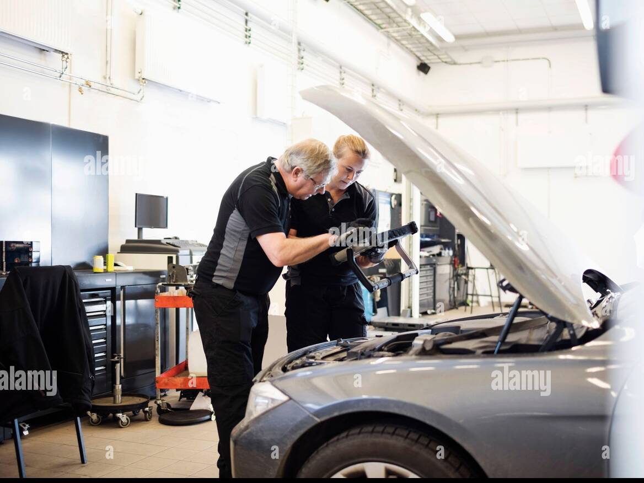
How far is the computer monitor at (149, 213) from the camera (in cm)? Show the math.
Opposite edges: (141, 193), (141, 239)
Physical size ≈ 38.5 cm
Size in the image = 239 - 193 = 46 px
Focal length ≈ 610 px
Depth = focal length * physical size / size in the image = 610 * 38.5 / 46 = 510.5 cm
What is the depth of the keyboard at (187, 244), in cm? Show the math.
Opposite edges: (162, 240), (206, 246)
Physical size ≈ 37.8 cm
Size in the image = sqrt((206 - 162)^2 + (246 - 240)^2) = 44 px
Depth = focal length * physical size / size in the image = 610 * 37.8 / 44 = 524.0 cm
